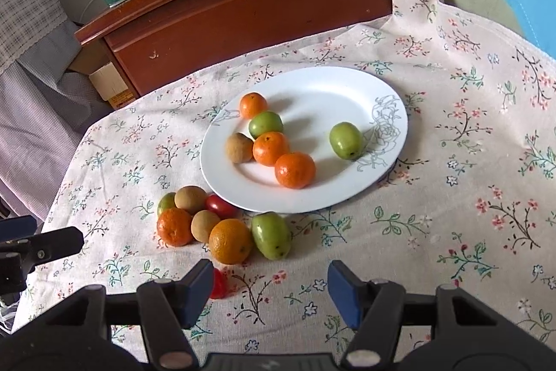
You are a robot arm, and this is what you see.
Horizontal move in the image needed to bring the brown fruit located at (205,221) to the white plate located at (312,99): right.
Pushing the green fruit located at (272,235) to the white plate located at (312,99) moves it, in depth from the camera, farther
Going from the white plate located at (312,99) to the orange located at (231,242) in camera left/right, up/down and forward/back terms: 7.5 cm left, 13.7 cm down and 10.5 cm back.
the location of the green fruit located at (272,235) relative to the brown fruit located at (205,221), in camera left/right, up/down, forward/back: 5.3 cm right, 0.6 cm down and 3.1 cm back
